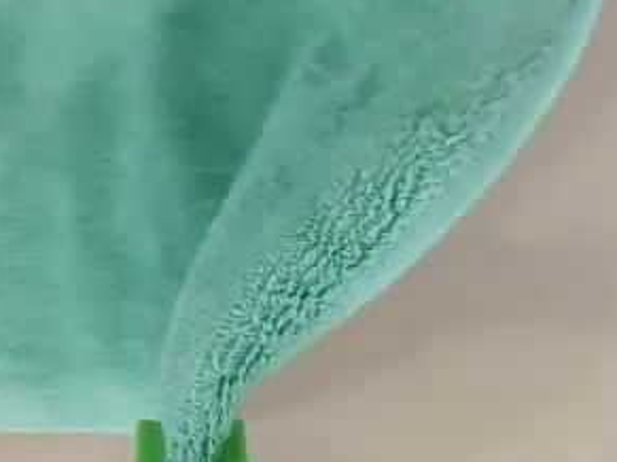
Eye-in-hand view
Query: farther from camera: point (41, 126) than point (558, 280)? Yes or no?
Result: no
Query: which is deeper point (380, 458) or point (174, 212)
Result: point (380, 458)
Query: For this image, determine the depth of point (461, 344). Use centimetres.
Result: around 27.6 cm
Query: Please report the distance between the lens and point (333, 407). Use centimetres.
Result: around 27.7 cm
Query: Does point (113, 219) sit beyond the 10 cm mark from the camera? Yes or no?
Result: yes
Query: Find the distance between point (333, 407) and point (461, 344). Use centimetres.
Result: around 5.2 cm
